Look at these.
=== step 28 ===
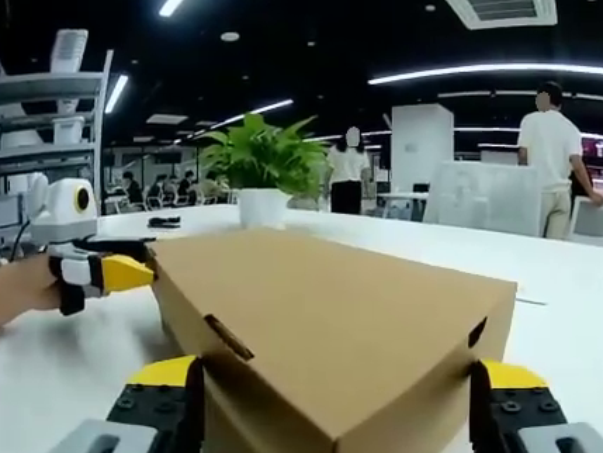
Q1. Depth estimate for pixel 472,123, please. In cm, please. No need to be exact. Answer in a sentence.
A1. I'd estimate 492 cm.

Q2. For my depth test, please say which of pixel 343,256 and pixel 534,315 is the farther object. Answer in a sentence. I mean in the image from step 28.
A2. Pixel 534,315, it's more distant.

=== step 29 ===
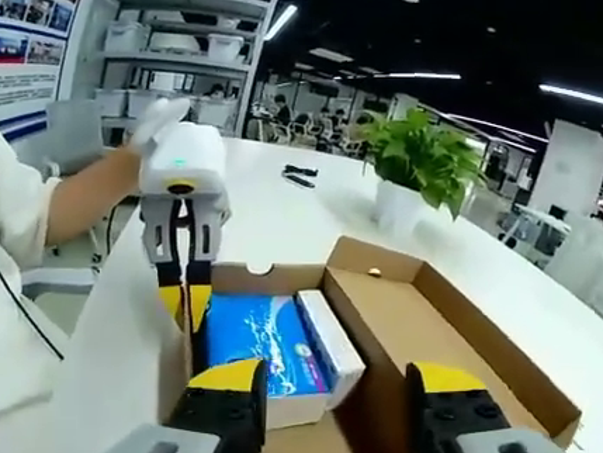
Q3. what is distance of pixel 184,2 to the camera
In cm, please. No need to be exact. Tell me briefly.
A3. Somewhere near 185 cm.

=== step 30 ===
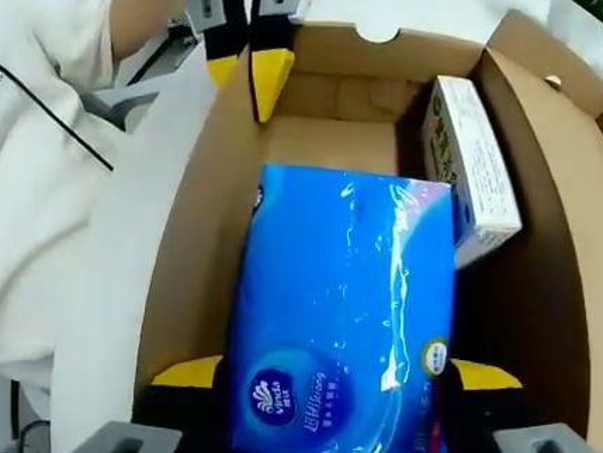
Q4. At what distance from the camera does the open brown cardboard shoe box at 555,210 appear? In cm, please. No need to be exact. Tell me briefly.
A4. Approximately 9 cm.

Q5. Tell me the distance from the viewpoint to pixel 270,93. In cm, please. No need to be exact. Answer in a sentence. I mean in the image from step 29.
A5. The camera is 535 cm from pixel 270,93.

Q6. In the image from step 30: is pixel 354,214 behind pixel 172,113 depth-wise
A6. no

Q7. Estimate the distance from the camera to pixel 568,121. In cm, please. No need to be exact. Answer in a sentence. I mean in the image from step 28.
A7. It's roughly 134 cm from the lens.

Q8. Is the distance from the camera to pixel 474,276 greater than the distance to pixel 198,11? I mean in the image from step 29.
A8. no

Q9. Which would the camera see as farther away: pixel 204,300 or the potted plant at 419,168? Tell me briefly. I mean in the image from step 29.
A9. The potted plant at 419,168, I'd say.

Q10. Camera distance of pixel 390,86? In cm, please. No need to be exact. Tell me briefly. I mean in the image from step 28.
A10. About 436 cm from the camera.

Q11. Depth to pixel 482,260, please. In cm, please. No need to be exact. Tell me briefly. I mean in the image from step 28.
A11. Around 53 cm.

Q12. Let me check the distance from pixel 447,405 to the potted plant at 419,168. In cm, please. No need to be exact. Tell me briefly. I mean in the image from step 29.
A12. 68 cm

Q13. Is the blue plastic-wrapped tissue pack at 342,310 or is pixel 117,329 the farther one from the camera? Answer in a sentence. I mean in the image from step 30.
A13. I think pixel 117,329.

